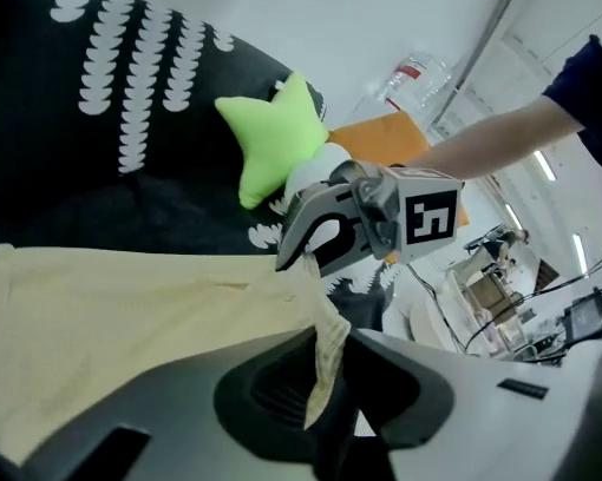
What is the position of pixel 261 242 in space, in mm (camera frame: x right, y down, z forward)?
(-66, 3, 297)

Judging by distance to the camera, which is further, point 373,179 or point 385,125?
point 385,125

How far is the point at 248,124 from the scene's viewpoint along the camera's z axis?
0.31 meters

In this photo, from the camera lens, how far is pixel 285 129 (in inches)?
13.20

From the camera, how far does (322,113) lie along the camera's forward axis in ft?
1.96

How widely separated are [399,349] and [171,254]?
10.34 inches

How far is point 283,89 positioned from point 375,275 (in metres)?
0.52

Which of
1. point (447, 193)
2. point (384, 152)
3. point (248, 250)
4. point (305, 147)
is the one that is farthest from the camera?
point (384, 152)

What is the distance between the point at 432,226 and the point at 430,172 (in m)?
0.06

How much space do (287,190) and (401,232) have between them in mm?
252

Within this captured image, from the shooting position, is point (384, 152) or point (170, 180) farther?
point (384, 152)

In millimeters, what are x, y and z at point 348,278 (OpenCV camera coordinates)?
(101, 82, 364)

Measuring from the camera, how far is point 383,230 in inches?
6.78

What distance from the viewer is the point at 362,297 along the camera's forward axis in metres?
0.35

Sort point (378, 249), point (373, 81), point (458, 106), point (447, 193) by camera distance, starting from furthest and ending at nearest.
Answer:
point (458, 106), point (373, 81), point (378, 249), point (447, 193)

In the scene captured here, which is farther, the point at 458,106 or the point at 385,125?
the point at 458,106

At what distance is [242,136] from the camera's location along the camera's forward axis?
1.056 feet

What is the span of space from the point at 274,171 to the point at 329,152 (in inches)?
5.60

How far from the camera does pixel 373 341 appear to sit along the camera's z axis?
3.16 inches

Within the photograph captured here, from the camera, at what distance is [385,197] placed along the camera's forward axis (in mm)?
141

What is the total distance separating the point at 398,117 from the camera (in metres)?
0.53

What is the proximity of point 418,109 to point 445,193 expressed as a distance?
1.12 metres

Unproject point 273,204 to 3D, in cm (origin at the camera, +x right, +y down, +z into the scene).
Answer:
(-6.4, -8.3, 40.7)
